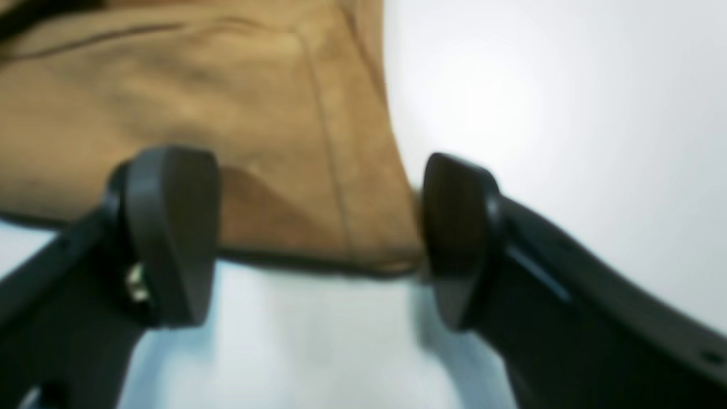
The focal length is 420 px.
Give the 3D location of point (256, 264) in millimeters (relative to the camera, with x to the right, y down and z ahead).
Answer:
(-33, 18, 125)

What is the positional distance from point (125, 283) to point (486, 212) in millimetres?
68

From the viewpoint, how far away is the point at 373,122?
0.108 metres

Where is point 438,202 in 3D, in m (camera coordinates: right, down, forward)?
(0.016, 0.000, 0.098)

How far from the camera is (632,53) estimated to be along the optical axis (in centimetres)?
13.2

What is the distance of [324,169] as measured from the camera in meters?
0.106

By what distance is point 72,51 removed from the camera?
113 mm

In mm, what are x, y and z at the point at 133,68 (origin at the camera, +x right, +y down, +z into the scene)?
(-64, -38, 112)

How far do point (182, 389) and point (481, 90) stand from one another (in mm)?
127

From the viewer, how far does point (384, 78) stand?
5.04 inches

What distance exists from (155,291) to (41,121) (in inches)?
2.87

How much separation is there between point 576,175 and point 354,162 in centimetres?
6.5

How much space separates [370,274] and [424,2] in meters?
0.088

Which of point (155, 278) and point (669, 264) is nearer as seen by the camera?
point (155, 278)

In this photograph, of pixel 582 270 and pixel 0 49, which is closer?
pixel 582 270

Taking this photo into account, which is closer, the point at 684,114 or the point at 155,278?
the point at 155,278

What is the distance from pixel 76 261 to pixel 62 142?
66 mm

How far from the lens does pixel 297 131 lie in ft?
0.354

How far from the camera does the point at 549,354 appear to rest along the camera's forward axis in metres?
0.070

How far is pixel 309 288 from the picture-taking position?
12.4 centimetres

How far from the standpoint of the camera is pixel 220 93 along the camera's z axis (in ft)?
0.364
